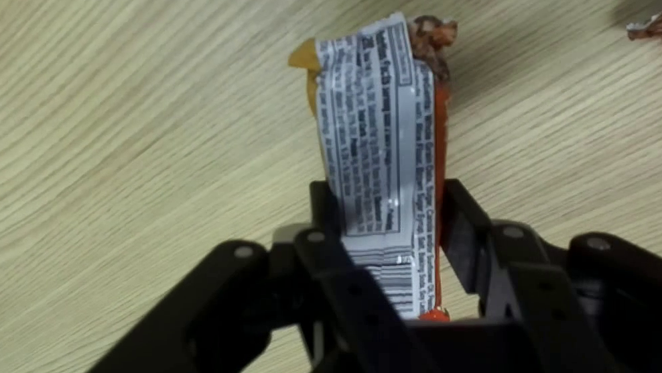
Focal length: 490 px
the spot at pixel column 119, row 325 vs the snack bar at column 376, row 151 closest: snack bar at column 376, row 151
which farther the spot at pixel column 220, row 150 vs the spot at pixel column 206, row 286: spot at pixel column 220, row 150
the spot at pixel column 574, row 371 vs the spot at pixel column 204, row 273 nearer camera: spot at pixel column 574, row 371
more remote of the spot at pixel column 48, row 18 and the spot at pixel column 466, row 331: spot at pixel column 48, row 18
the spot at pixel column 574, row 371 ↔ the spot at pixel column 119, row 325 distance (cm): 32.4
